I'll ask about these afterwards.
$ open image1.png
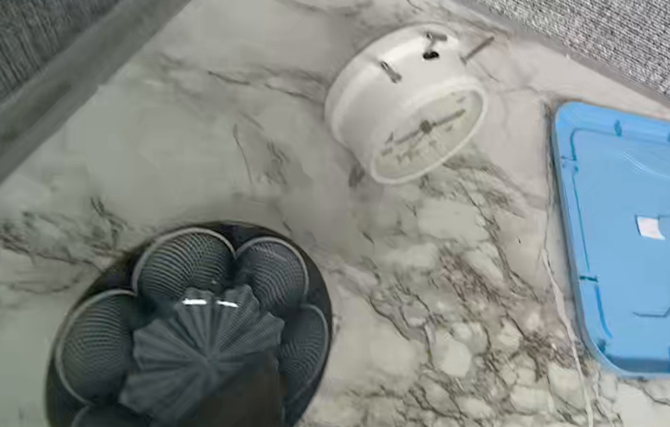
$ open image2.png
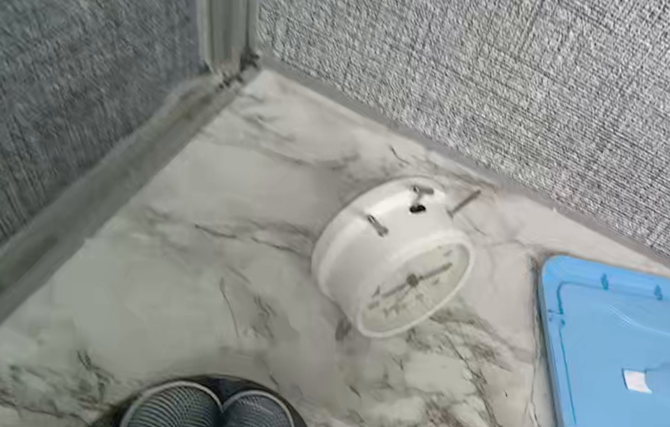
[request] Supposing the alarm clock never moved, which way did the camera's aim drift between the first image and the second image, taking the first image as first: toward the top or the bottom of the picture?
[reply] the top
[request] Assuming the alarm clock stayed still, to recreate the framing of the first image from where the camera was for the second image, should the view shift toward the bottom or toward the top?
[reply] toward the bottom
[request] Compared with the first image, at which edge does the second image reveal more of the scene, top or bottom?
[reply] top
